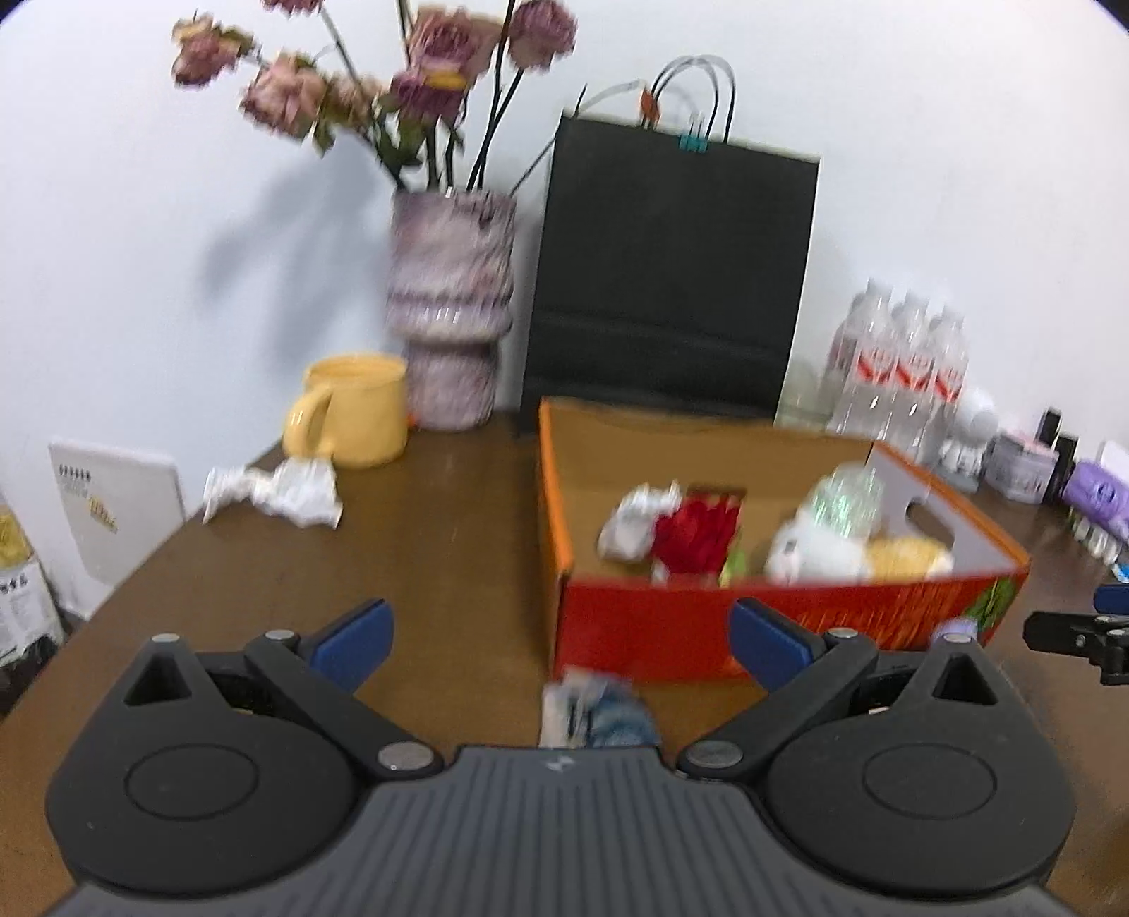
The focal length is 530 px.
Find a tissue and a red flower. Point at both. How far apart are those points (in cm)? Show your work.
Tissue: pixel (300, 492), depth ~ 35.4 cm
Red flower: pixel (691, 539), depth ~ 27.7 cm
Offset in the image plane ~ 26.3 cm
Depth offset = 35.4 - 27.7 = 7.7 cm
Distance = sqrt(offset in the image plane**2 + depth offset**2) = sqrt(26.3**2 + 7.7**2) = 27.4 cm
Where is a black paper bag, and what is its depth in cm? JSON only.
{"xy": [672, 262], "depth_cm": 45.1}
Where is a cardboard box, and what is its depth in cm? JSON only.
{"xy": [609, 622], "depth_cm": 22.0}
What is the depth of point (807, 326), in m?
0.572
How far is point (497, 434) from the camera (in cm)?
53.3
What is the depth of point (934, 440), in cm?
57.9
